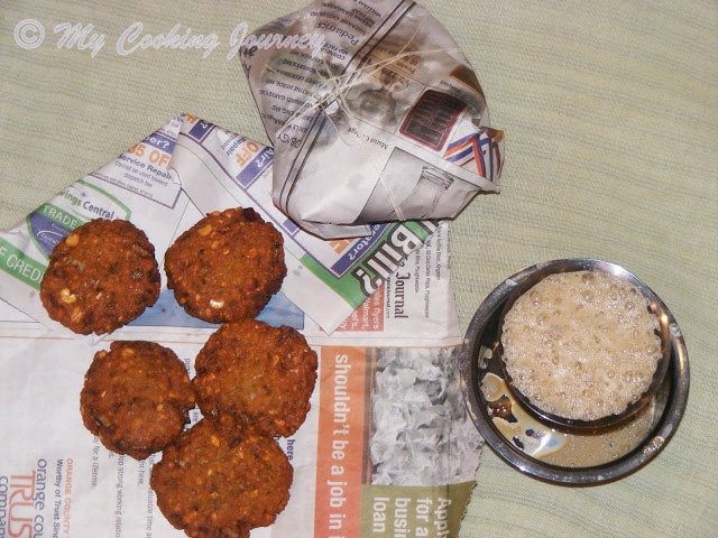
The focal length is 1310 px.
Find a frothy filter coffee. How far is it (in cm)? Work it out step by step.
Location: (581, 344)
Edge pixels: (502, 340), (660, 349)
Size in the image = √((660 − 502)² + (349 − 340)²) = 158 px
Physical size ≈ 7.4 cm
Depth = focal length × physical size / size in the image = 1310 × 7.4 / 158 = 61.4 cm
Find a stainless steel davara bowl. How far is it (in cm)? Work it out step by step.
Location: (554, 433)
Edge pixels: (462, 354), (671, 435)
Size in the image = √((671 − 462)² + (435 − 354)²) = 224 px
Physical size ≈ 10.6 cm
Depth = focal length × physical size / size in the image = 1310 × 10.6 / 224 = 62.0 cm
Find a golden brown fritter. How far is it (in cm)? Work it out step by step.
Location: (255, 378)
Edge pixels: (195, 369), (313, 386)
Size in the image = √((313 − 195)² + (386 − 369)²) = 119 px
Physical size ≈ 5.6 cm
Depth = focal length × physical size / size in the image = 1310 × 5.6 / 119 = 61.6 cm
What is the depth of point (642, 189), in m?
0.66
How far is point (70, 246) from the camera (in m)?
0.62
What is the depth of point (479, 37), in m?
0.67
